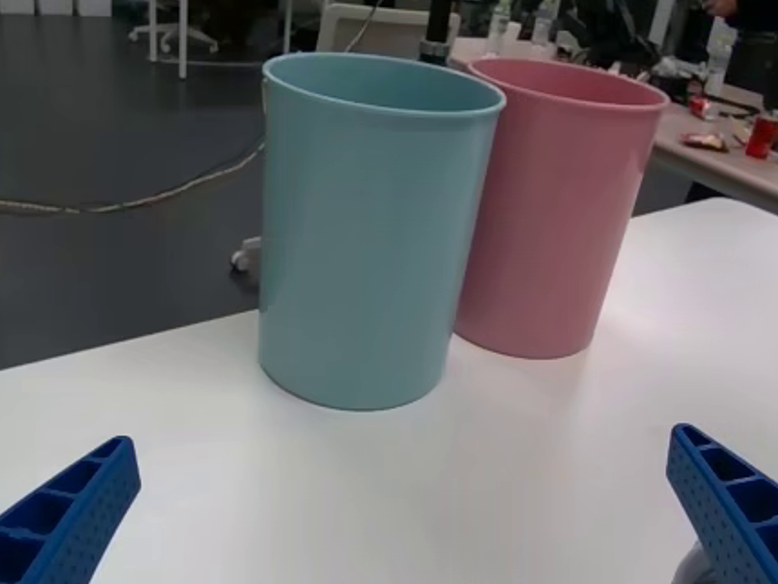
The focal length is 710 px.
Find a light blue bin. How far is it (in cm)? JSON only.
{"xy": [371, 197], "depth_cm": 43.6}
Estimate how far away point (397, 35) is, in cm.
202.0
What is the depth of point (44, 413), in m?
0.465
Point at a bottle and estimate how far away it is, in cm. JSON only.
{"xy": [502, 17], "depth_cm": 264.7}
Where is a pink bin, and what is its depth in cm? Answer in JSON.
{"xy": [565, 172], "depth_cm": 52.7}
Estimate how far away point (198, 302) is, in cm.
222.0
